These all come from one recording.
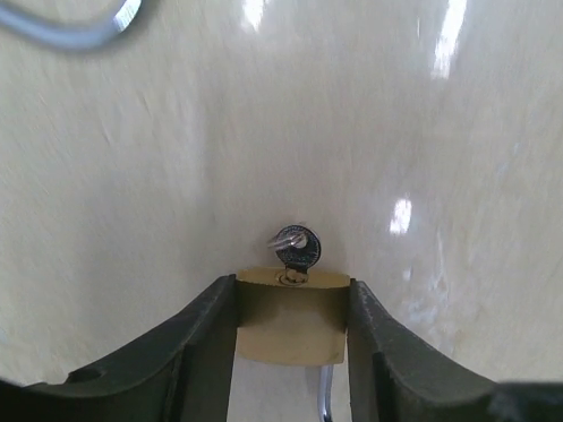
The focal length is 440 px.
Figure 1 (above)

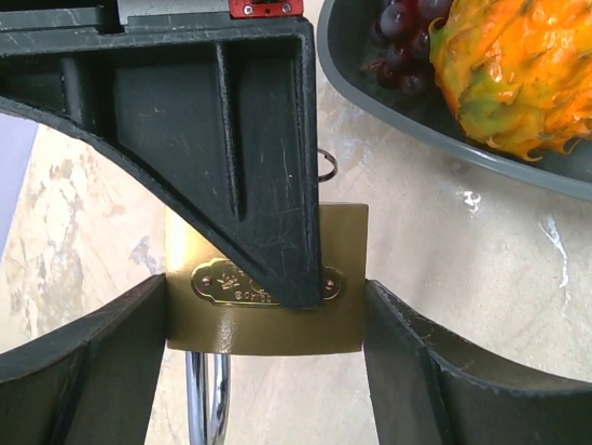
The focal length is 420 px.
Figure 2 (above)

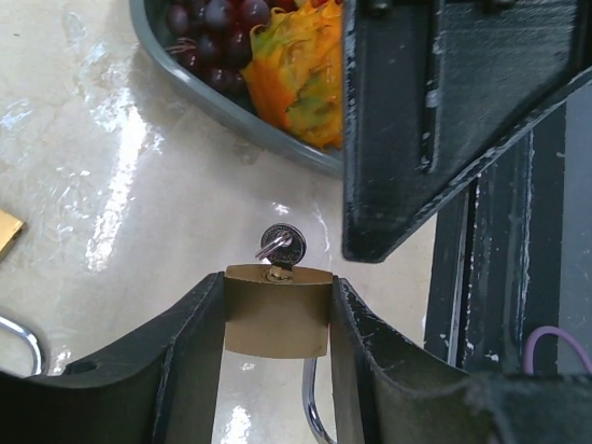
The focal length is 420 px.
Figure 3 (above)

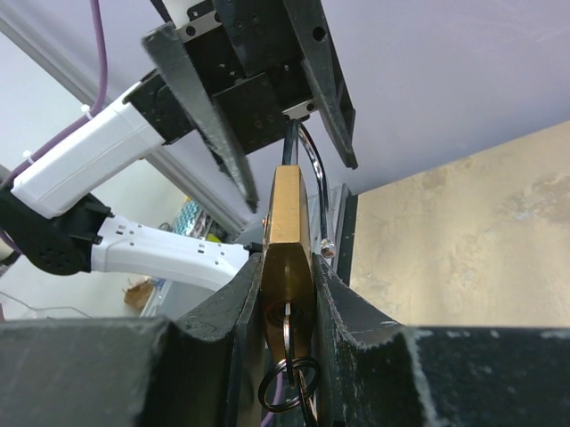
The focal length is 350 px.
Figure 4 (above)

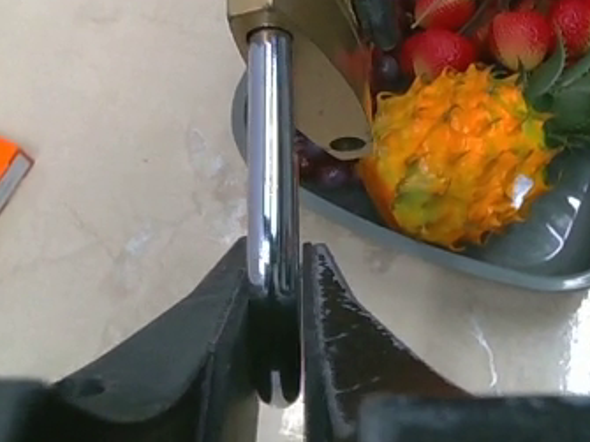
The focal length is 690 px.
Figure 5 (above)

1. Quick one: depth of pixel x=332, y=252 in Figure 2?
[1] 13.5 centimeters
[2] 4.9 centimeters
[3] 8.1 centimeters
[1] 13.5 centimeters
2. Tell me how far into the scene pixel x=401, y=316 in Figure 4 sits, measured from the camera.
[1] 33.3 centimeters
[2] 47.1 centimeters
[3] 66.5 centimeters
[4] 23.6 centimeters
[2] 47.1 centimeters
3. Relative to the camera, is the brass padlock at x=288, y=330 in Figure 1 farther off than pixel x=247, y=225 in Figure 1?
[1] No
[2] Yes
[1] No
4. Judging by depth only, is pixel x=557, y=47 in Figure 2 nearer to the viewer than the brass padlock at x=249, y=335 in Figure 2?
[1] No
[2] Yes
[1] No
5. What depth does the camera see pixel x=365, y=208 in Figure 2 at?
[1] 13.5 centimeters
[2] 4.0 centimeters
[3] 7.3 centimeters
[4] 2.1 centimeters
[1] 13.5 centimeters
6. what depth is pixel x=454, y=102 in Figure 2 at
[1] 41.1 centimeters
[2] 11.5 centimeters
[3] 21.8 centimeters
[3] 21.8 centimeters
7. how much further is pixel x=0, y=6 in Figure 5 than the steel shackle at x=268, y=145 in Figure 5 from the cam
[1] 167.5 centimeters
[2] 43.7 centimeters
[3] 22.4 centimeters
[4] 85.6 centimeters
[2] 43.7 centimeters
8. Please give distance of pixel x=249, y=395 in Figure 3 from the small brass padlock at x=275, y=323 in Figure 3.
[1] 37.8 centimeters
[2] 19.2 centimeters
[2] 19.2 centimeters
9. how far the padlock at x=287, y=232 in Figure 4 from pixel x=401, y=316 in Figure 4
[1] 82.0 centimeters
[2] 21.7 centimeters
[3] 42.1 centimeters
[3] 42.1 centimeters
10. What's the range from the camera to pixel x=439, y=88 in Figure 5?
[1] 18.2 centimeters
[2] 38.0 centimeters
[2] 38.0 centimeters
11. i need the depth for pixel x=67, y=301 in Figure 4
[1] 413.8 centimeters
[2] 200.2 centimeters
[2] 200.2 centimeters
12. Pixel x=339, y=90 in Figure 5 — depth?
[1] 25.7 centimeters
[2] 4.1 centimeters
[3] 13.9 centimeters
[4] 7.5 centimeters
[3] 13.9 centimeters
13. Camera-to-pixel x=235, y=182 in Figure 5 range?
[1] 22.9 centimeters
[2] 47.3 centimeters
[2] 47.3 centimeters
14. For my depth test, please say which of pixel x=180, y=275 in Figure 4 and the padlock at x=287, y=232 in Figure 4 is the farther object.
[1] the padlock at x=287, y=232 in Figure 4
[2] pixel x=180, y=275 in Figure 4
[2] pixel x=180, y=275 in Figure 4
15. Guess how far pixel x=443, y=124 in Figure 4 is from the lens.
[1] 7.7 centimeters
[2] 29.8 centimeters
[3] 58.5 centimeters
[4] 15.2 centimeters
[3] 58.5 centimeters
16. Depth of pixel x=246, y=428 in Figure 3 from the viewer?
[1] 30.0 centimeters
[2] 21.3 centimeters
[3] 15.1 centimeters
[1] 30.0 centimeters
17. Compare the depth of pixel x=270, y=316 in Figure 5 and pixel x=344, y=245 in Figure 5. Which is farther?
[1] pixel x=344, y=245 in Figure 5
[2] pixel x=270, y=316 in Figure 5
[1] pixel x=344, y=245 in Figure 5
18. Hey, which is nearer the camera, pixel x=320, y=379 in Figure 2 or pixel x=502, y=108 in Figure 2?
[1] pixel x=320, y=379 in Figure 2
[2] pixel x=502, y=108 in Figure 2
[2] pixel x=502, y=108 in Figure 2
